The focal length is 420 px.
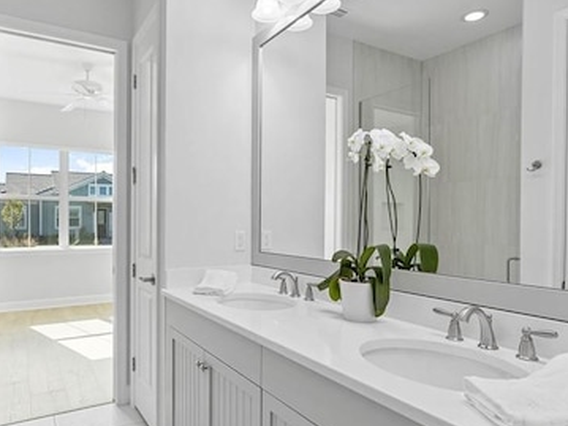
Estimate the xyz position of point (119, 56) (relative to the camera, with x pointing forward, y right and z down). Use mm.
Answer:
(2666, -1050, -982)

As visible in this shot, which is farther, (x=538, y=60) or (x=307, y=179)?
(x=307, y=179)

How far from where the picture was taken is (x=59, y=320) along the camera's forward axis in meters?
4.79

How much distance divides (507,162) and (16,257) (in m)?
5.99

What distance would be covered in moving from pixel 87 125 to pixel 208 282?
501 cm

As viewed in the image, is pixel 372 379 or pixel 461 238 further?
pixel 461 238

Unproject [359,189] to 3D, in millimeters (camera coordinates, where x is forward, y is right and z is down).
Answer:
(1740, 297, -88)

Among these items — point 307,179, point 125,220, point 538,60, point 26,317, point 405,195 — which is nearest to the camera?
point 538,60

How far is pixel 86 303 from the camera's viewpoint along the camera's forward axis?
19.2ft

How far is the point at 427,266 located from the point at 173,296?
109 centimetres

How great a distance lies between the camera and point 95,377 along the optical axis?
3020 mm

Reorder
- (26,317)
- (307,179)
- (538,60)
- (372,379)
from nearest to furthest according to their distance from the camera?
1. (372,379)
2. (538,60)
3. (307,179)
4. (26,317)

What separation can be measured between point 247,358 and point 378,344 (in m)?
0.41

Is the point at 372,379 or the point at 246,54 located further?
the point at 246,54

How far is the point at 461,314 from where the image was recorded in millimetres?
1206

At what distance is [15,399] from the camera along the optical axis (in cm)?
256

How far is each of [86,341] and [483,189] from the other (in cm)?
396

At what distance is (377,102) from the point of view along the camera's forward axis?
1684 millimetres

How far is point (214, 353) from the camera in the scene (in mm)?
1517

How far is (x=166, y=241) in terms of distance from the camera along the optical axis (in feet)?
6.67

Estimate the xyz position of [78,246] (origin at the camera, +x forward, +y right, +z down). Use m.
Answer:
(5.94, -3.03, 0.50)

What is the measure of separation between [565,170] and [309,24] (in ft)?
4.35

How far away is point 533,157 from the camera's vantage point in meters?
1.17
